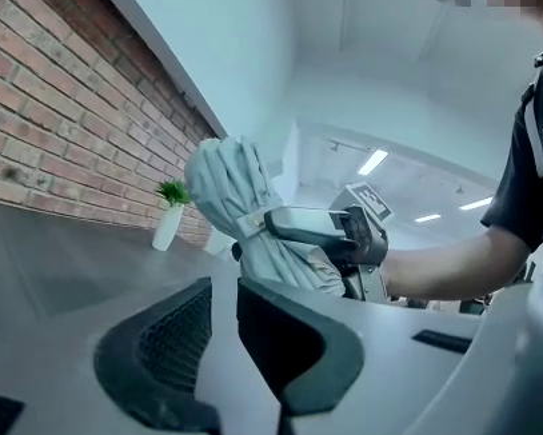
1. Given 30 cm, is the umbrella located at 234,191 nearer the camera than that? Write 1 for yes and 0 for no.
1
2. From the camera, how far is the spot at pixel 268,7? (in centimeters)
96.5
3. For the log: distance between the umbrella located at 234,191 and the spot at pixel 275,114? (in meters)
1.989
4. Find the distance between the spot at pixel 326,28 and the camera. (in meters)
1.642
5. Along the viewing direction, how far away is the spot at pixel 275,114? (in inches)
74.2
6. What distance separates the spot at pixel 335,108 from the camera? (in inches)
72.4
